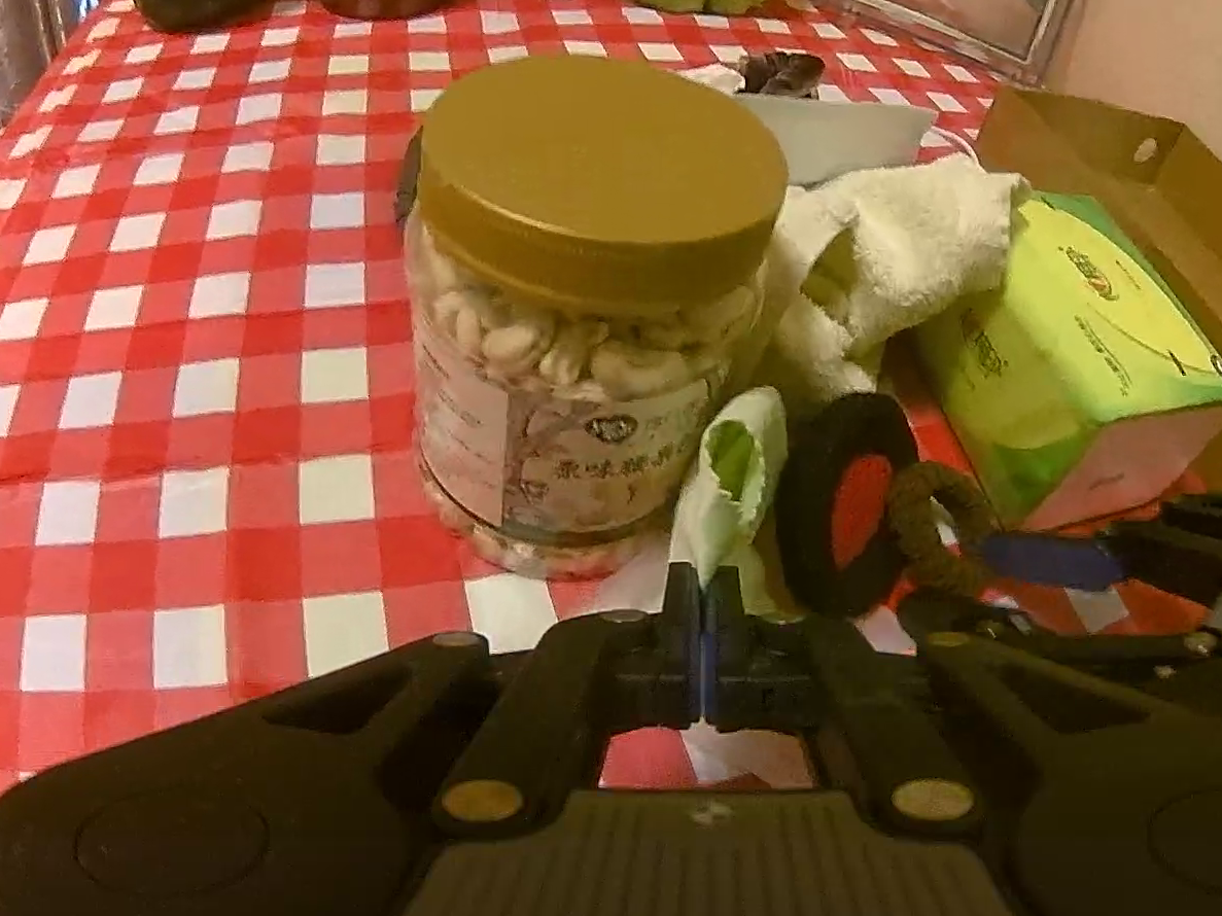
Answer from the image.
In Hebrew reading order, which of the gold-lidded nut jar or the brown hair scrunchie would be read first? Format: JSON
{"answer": "the brown hair scrunchie"}

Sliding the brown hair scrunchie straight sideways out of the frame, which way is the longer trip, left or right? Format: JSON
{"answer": "left"}

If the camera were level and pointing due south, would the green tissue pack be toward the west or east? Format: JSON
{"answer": "west"}

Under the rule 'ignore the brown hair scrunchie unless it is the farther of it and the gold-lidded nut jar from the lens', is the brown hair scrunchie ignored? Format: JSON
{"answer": "no"}

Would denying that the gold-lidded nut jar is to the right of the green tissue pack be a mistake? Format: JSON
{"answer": "no"}

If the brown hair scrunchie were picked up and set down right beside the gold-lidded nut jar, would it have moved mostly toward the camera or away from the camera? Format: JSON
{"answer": "toward the camera"}

